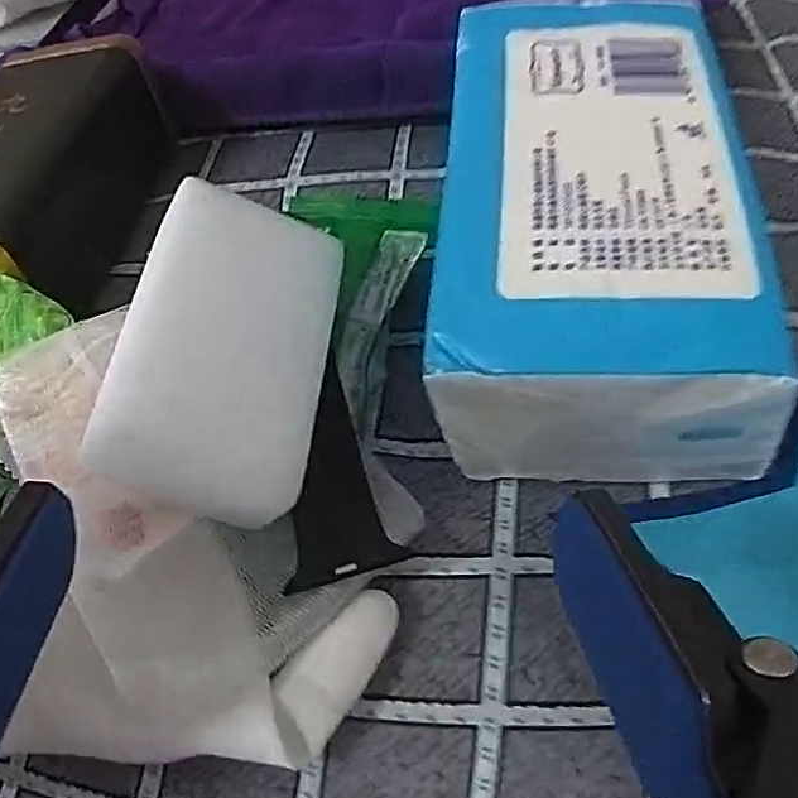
Side to side, the width of the white sponge block is about 0.05 m.
The distance from the camera to the white sponge block is 0.18 m.
Measured from the camera, the blue tissue pack is 0.17 m away.
Measured in 3D, the distance from the white sponge block at [208, 393] to the blue tissue pack at [609, 330] is 0.09 m.
